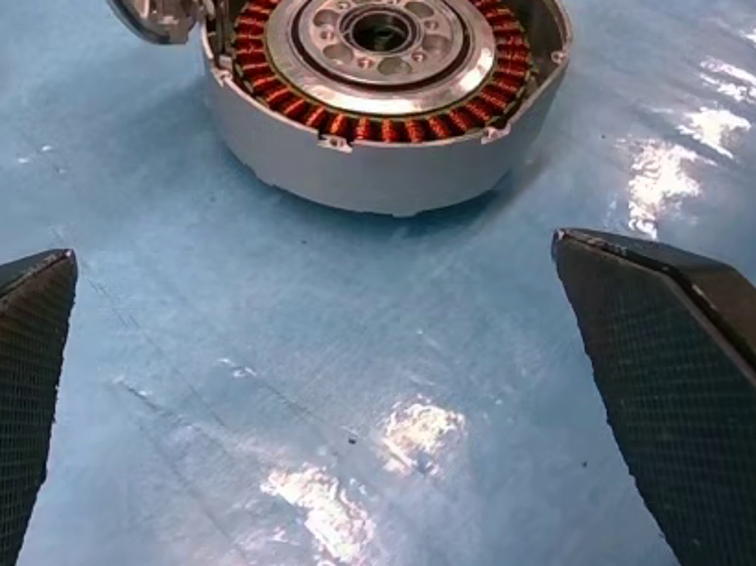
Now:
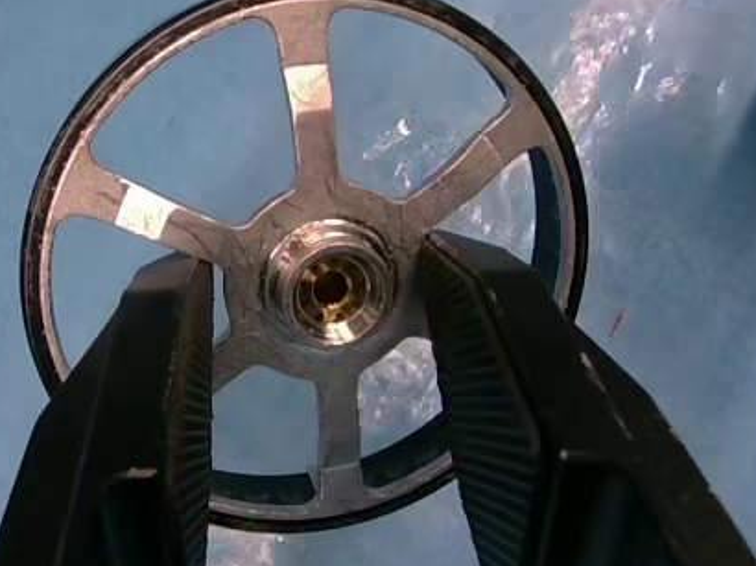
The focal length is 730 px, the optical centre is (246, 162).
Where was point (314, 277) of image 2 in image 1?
moved
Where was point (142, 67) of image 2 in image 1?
moved
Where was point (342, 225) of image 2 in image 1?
moved
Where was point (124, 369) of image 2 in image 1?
on the gripper
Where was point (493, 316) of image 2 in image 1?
on the gripper
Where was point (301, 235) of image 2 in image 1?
moved
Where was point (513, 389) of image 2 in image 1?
on the gripper
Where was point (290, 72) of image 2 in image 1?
moved
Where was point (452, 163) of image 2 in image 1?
moved
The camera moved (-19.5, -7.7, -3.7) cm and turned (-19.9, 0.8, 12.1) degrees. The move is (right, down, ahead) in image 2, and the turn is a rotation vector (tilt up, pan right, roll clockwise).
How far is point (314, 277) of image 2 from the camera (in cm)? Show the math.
In image 1: it moved, so can't triangulate
Depth ≈ 9.5 cm
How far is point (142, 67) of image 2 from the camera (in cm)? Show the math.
In image 1: it moved, so can't triangulate
Depth ≈ 9.2 cm
